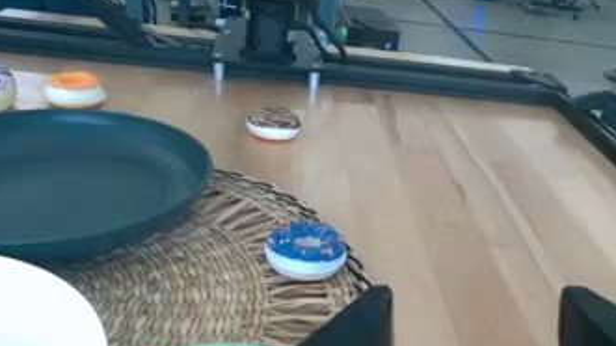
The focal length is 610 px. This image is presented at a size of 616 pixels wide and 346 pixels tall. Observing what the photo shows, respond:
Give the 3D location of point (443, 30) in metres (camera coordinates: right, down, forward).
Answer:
(0.788, -0.818, 3.483)

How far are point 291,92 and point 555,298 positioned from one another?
41.5 cm

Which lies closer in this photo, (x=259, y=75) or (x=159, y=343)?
(x=159, y=343)

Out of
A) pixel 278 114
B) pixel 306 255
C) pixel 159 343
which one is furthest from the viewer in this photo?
pixel 278 114

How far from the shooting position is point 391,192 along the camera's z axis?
0.50 metres

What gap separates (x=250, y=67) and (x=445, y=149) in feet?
0.85

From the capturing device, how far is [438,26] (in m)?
3.55

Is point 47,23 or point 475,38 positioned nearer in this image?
point 47,23

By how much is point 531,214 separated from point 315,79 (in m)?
0.33

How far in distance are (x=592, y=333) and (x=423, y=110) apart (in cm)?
63.8

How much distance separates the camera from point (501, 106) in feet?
2.44

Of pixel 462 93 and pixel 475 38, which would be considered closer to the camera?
pixel 462 93

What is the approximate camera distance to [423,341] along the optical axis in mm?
328

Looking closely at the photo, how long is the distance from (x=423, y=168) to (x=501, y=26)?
347.0 cm

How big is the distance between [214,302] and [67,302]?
7.3cm

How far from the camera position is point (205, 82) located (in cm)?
70.9

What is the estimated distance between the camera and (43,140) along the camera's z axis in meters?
0.48

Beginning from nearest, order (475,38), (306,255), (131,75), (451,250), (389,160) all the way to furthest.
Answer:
1. (306,255)
2. (451,250)
3. (389,160)
4. (131,75)
5. (475,38)

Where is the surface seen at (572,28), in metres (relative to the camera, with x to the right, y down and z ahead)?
(1.749, -0.962, 3.873)

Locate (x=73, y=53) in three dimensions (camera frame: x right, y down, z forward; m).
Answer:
(-0.252, -0.130, 0.725)

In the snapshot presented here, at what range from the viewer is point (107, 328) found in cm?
31.2

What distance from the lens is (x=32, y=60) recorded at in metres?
0.71

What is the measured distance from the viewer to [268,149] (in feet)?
1.82
